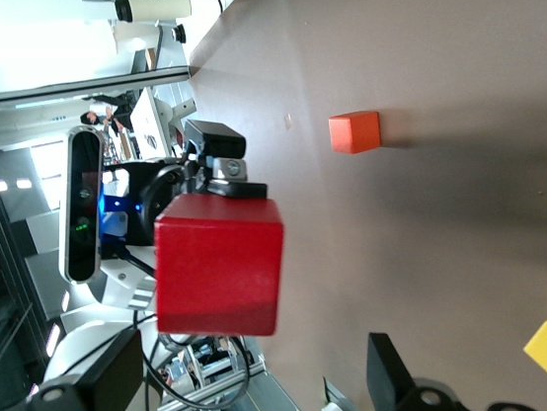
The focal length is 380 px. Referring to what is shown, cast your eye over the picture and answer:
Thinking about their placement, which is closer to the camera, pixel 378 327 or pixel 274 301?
pixel 274 301

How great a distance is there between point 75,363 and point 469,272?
1.691 ft

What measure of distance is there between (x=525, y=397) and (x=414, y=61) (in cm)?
40.5

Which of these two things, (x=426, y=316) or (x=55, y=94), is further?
(x=55, y=94)

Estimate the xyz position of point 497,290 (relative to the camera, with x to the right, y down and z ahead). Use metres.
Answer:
(0.251, 0.096, 0.419)

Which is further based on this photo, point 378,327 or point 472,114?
point 378,327

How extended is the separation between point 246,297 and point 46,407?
9.0 centimetres

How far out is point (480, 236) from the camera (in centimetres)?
42.0

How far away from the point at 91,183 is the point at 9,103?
1163mm

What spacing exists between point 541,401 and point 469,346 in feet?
0.30

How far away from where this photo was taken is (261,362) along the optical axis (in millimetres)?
1547

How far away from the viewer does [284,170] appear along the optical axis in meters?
0.85

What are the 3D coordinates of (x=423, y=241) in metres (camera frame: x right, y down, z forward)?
(0.201, 0.048, 0.508)

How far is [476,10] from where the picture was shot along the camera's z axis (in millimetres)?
353

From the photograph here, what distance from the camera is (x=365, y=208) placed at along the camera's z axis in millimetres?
607

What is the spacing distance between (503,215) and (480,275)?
0.278ft

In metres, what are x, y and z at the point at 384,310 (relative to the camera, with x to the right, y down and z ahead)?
(0.187, 0.177, 0.640)

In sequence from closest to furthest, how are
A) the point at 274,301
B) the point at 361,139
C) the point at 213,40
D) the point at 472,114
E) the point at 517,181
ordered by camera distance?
the point at 274,301
the point at 517,181
the point at 472,114
the point at 361,139
the point at 213,40

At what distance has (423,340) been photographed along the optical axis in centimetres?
56.7

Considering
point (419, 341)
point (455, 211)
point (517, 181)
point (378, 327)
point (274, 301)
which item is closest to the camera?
point (274, 301)

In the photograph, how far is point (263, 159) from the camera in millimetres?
951

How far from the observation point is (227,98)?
1.07 m

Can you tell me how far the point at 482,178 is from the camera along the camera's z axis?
1.306ft
